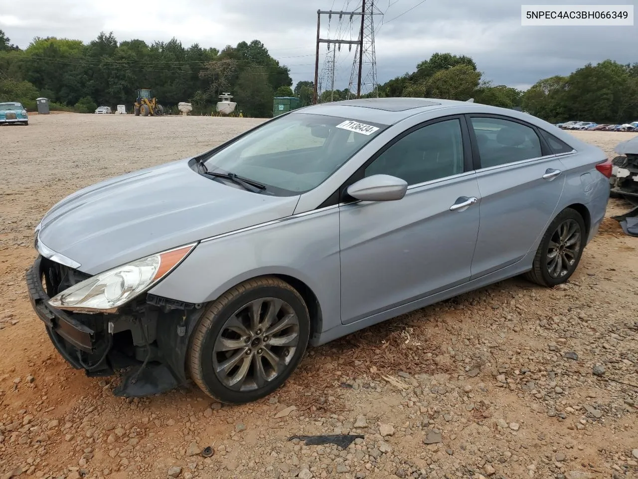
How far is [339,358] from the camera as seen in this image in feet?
10.6

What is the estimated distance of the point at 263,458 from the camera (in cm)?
238

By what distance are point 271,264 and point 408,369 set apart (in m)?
1.25

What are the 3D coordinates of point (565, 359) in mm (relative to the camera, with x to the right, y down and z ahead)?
(1667, 812, 3273)

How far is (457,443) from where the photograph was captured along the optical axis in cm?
252

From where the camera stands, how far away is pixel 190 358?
2.46 meters

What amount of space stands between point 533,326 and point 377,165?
1845 millimetres

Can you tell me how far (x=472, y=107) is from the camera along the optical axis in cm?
370

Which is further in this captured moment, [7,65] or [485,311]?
[7,65]

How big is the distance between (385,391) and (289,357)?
0.63 meters

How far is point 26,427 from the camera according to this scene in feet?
8.34

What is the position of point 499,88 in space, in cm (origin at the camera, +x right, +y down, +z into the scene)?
(2846, -2390, 7662)

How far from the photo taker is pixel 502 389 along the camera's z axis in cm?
297

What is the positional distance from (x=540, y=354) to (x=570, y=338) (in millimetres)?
381

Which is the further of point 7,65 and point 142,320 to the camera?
point 7,65

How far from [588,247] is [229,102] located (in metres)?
65.1

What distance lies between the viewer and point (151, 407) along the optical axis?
2711mm

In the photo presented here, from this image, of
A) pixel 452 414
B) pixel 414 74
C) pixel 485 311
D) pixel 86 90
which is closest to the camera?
pixel 452 414

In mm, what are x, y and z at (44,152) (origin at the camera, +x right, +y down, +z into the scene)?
(-7752, -2439, 13680)

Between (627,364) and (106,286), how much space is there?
3.26m

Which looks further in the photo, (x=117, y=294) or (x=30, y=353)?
(x=30, y=353)

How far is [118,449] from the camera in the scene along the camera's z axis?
2.41 metres

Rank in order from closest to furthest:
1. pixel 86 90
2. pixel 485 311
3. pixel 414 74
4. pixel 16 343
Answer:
pixel 16 343, pixel 485 311, pixel 414 74, pixel 86 90
